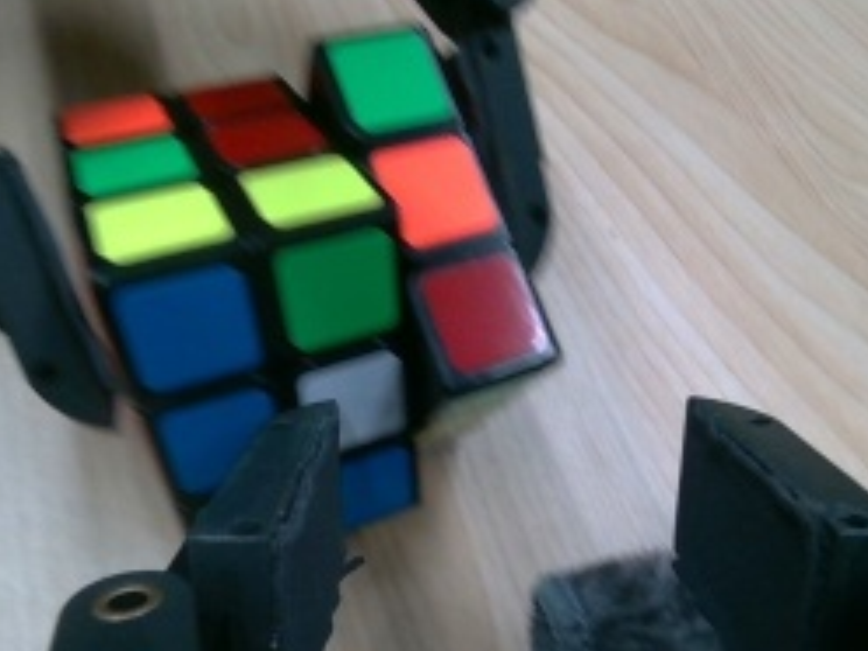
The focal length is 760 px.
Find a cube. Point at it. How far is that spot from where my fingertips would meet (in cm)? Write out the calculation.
Where the fingertips would meet: at (506, 446), depth: about 11.2 cm
Cube: at (302, 281), depth: about 9.9 cm
Forward = object depth - fingertip depth = 9.9 - 11.2 = -1.3 cm
Right of the fingertips: about -2.8 cm
Down from the fingertips: about -2.2 cm
Straight-line distance = sqrt(forward^2 + right^2 + down^2) = sqrt((-1.3)^2 + (-2.8)^2 + (-2.2)^2) = 3.8 cm
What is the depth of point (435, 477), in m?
0.153
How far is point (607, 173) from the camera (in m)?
0.207
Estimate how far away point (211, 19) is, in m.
0.223
